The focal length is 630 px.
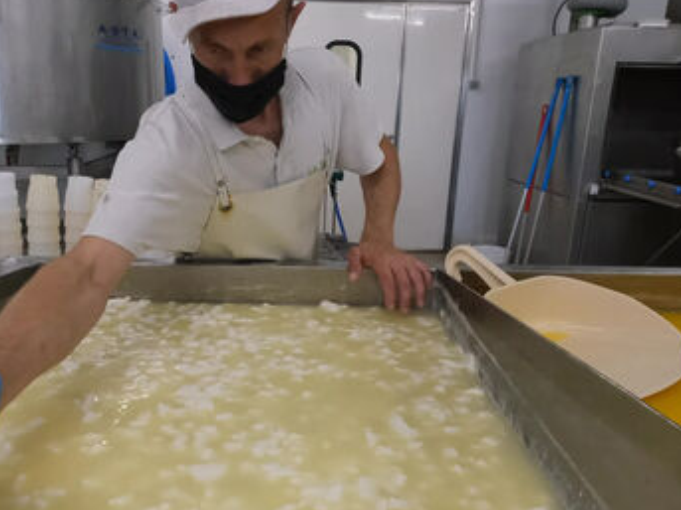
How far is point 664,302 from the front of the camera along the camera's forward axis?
64.6 inches

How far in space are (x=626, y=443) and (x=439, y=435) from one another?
331mm

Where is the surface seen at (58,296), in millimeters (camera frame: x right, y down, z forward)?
(-510, 76, 1092)

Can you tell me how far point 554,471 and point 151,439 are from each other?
24.0 inches

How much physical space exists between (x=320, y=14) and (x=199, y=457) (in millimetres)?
4649

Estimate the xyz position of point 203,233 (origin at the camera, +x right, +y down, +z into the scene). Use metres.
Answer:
(-0.38, -0.06, 1.69)

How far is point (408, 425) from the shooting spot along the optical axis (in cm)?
106

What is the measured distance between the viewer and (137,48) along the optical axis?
3.22m

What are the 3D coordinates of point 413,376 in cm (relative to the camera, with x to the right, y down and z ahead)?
(14, 24, 125)

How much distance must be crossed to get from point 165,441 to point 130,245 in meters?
0.50

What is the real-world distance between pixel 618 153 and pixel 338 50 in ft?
7.61

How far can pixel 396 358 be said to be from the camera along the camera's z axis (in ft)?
4.36

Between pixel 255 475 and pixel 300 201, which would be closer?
pixel 255 475

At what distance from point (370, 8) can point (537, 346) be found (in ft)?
14.9

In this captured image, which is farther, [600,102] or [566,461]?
[600,102]

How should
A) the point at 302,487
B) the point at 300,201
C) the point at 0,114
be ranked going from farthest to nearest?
the point at 0,114, the point at 300,201, the point at 302,487

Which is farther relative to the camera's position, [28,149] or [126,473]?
[28,149]

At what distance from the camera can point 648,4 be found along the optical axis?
5.24 meters

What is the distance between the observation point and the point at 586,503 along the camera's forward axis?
832mm

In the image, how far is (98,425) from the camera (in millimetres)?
1003

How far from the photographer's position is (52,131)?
111 inches

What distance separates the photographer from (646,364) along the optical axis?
1.25 meters

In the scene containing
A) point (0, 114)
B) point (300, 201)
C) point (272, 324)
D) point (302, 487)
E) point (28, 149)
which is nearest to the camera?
point (302, 487)
